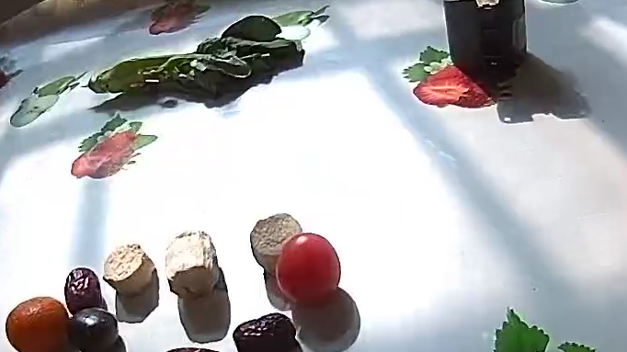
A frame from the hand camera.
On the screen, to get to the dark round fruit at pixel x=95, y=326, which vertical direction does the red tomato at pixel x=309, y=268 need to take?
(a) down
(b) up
a
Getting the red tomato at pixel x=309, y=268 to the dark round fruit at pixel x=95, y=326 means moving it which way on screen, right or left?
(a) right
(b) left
b
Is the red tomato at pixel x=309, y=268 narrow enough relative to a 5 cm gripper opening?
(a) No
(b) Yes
b
